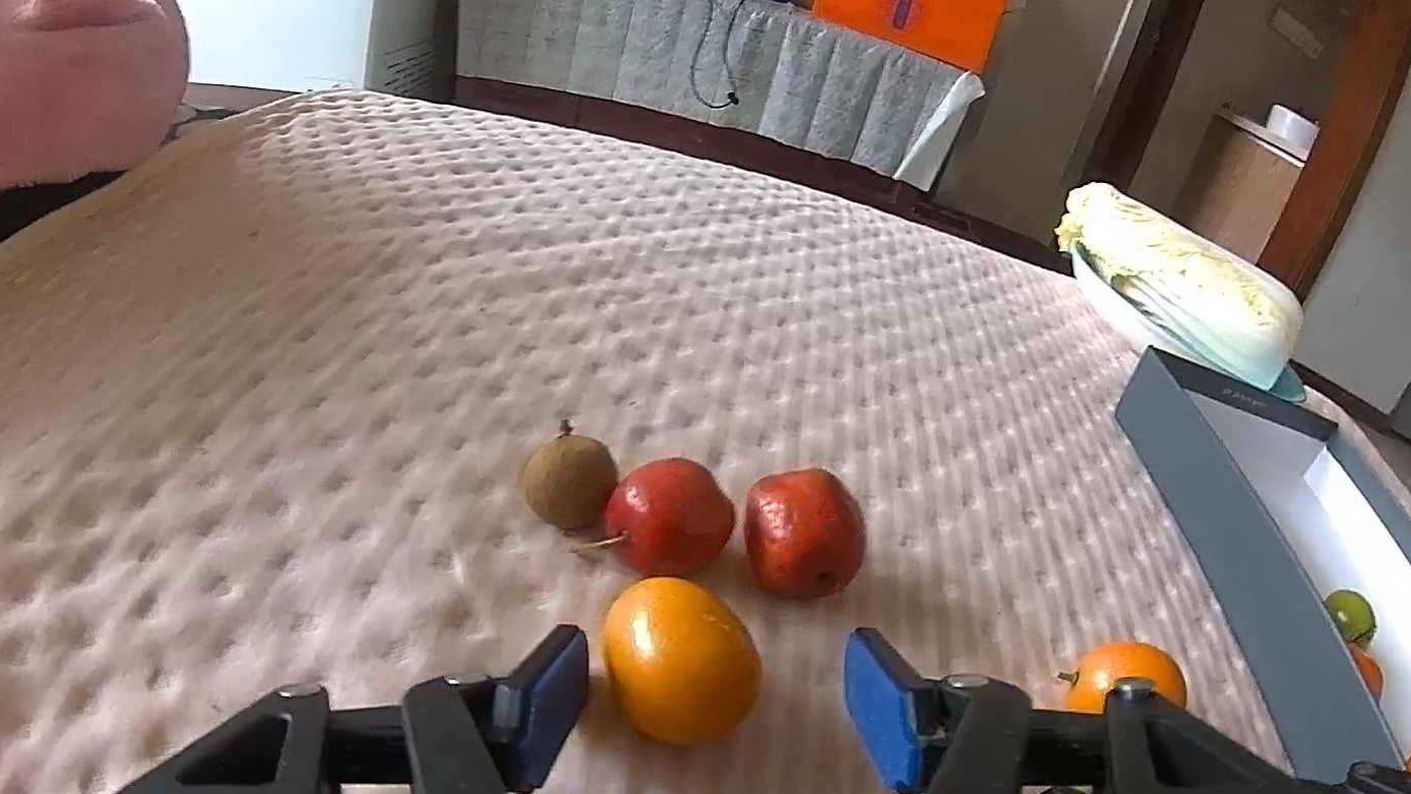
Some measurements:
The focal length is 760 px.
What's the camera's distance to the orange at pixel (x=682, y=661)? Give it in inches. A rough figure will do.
6 inches from the camera.

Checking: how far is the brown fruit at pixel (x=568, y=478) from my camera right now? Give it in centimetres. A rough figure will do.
19 centimetres, roughly.

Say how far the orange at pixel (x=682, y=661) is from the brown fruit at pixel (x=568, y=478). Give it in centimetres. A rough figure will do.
Looks like 7 centimetres.

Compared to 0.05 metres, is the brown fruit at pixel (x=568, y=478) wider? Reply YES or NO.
NO

